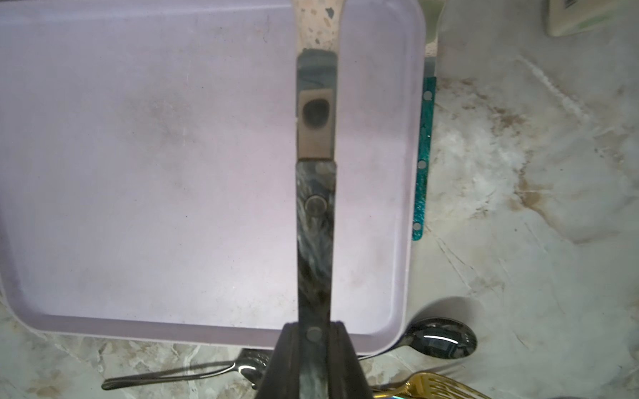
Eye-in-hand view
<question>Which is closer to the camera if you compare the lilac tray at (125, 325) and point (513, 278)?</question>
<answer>It looks like point (513, 278) is nearer.</answer>
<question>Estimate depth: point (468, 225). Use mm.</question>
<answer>Around 199 mm.</answer>
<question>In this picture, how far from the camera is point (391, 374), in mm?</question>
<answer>About 230 mm from the camera.</answer>
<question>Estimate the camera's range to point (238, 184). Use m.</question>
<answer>That's 0.203 m.</answer>
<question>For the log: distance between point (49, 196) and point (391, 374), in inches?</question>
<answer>About 14.0 in apart.</answer>
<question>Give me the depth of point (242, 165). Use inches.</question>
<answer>About 7.8 in from the camera.</answer>
